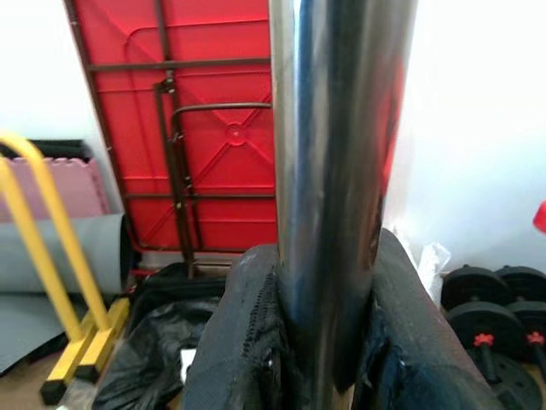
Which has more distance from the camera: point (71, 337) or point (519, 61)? Point (71, 337) is further away.
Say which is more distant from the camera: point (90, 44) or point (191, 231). Point (191, 231) is farther.
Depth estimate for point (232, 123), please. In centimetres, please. 106.0 centimeters or so.
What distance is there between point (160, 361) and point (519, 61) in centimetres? It's about 126.0 centimeters.
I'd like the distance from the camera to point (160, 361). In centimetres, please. Its depth is about 88.1 centimeters.
